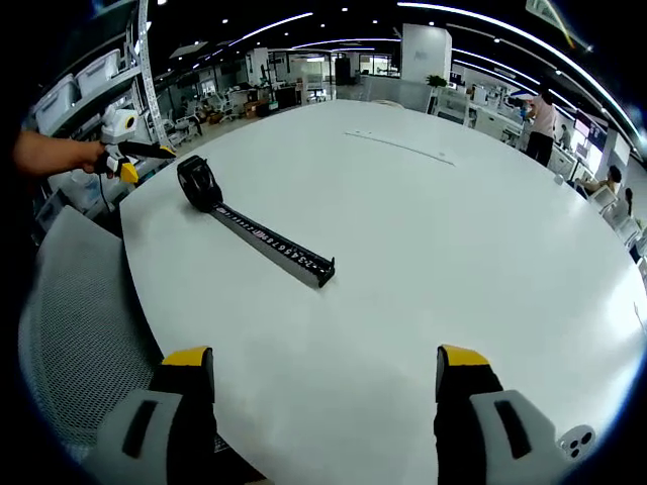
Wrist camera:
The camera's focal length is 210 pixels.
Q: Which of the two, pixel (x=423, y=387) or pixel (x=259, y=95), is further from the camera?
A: pixel (x=259, y=95)
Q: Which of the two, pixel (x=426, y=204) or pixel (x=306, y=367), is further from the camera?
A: pixel (x=426, y=204)
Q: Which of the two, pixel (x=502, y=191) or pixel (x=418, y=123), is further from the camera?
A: pixel (x=418, y=123)
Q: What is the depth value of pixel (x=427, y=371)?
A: 0.149 metres
